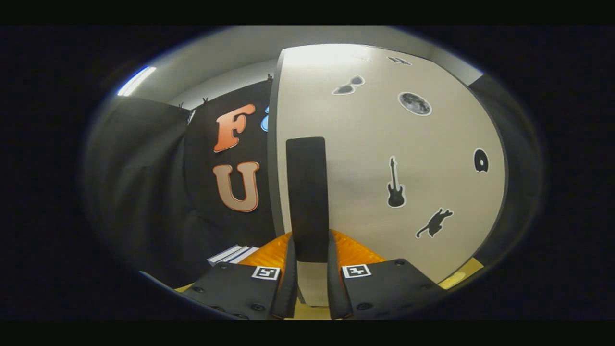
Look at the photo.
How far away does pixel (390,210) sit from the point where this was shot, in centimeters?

13.5 centimeters

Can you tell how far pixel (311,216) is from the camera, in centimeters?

11.0 centimeters

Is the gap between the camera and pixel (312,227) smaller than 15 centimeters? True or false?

True

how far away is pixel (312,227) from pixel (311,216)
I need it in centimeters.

1.0 centimeters

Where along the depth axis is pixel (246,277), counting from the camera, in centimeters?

5.6 centimeters

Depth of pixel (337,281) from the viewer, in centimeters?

6.1 centimeters

